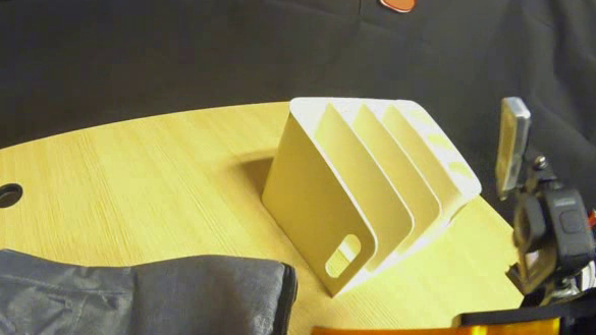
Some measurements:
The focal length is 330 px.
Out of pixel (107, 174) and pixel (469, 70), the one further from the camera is pixel (469, 70).
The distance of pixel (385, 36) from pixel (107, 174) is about thirty-one inches.
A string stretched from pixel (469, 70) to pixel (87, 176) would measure fifty-seven inches.
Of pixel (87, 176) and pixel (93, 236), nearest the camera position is pixel (93, 236).
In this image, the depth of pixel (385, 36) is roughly thirty-two inches.
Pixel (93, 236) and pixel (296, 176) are twelve inches apart.
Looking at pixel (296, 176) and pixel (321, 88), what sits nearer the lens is pixel (296, 176).
